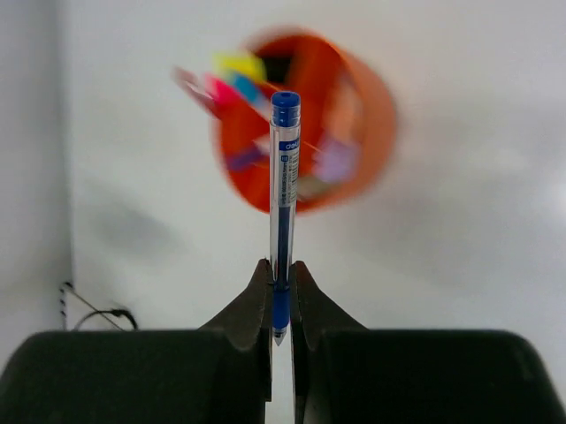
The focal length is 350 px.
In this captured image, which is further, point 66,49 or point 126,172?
point 66,49

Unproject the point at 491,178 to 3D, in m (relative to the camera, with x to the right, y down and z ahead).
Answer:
(0.160, -0.030, 0.274)

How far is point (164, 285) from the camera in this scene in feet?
1.85

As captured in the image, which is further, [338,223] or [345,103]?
[338,223]

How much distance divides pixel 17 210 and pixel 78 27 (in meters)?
0.41

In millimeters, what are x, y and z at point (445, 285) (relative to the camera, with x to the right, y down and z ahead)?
(139, 62, 308)

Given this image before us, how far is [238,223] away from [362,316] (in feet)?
0.62

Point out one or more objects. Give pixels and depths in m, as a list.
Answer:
- blurred tub (309, 124): 0.262 m
- blue pen (285, 177): 0.113 m

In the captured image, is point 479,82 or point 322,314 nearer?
point 322,314

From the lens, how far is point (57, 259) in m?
0.83

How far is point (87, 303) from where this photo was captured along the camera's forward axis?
743 mm

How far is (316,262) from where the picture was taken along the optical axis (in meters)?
0.38

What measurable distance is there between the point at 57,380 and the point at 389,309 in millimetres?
342

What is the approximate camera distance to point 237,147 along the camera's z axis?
0.945ft

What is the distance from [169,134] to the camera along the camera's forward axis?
49.5cm

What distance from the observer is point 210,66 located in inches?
16.85

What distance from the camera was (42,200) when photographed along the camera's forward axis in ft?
2.55

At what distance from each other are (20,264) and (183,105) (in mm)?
607
